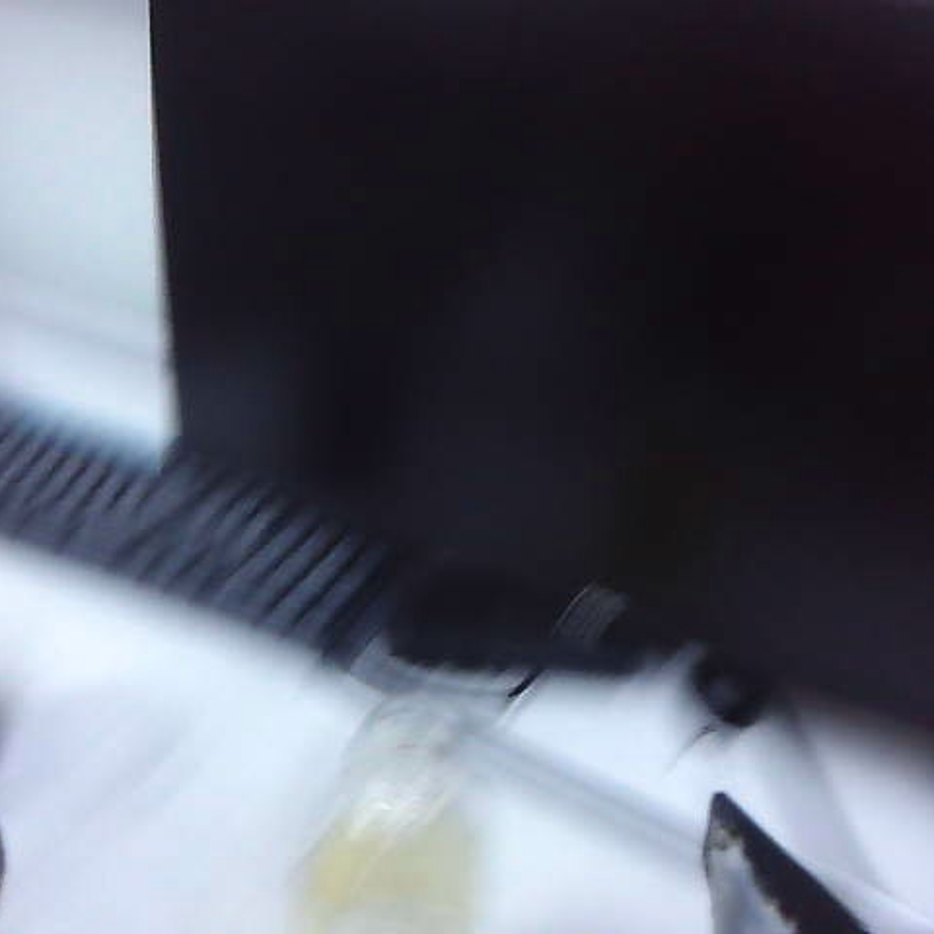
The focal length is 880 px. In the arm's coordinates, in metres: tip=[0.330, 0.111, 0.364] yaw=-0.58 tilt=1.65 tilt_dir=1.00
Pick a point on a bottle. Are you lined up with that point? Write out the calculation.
Bottle: pixel (399, 806)
Going straight down, the gripper lands: below the picture
Error right in the picture ≈ 0.016 m
Error up in the picture ≈ 0.249 m
Picture right, in the arm's axes = (cos(yaw), sin(yaw)) = (cos(-0.58), sin(-0.58)) = (0.836, -0.548)
Picture up, in the arm's axes = (-sin(yaw), cos(yaw)) = (0.548, 0.836)
Move = error right · picture right + error up · picture up = 0.016 · (0.836, -0.548) + 0.249 · (0.548, 0.836) = (0.150, 0.199) m
Target = tip + move = (0.330, 0.111) + (0.150, 0.199) = (0.480, 0.310) m
Length of the move = √(0.150² + 0.199²) = 0.249 m
Lined up (within 0.02 m)? 0.249 ≥ 0.02, so no
